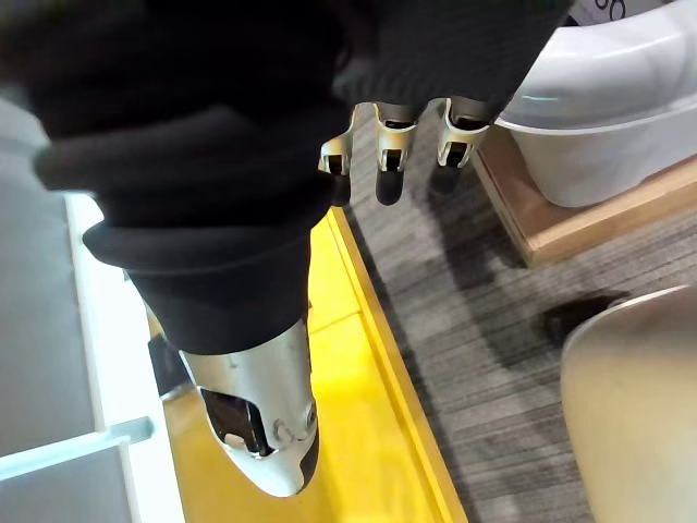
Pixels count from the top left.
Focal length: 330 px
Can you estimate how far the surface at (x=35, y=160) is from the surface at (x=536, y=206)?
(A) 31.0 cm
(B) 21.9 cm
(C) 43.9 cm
C
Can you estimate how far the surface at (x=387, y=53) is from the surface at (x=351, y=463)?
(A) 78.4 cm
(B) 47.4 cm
B
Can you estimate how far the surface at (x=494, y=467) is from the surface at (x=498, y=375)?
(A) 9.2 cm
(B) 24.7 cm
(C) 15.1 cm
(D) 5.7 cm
C
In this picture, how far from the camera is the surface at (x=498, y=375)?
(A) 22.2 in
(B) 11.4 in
A
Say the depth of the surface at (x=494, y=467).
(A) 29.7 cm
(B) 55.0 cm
B
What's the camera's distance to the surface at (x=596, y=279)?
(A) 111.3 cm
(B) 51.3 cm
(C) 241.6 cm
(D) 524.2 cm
B
